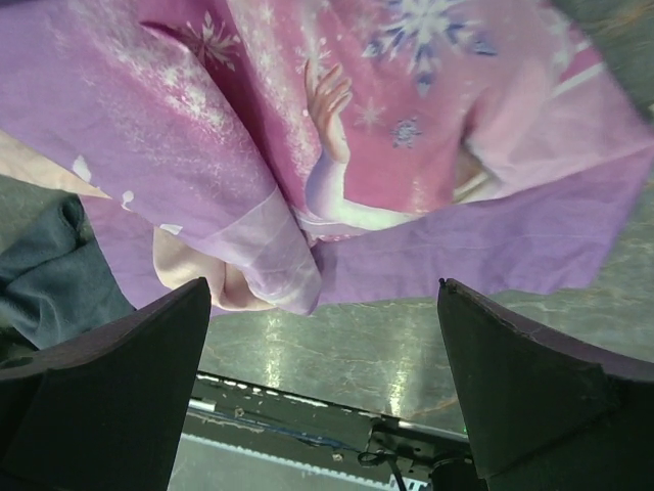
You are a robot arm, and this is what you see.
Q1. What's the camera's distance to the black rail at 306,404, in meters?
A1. It's about 0.431 meters away.

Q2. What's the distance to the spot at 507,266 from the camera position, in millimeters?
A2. Maybe 299 millimeters.

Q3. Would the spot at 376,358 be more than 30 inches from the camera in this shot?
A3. no

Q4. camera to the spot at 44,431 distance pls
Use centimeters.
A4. The depth is 6.2 centimeters.

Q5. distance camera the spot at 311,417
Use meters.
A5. Roughly 0.439 meters from the viewpoint.

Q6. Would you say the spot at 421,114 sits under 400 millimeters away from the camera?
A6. yes

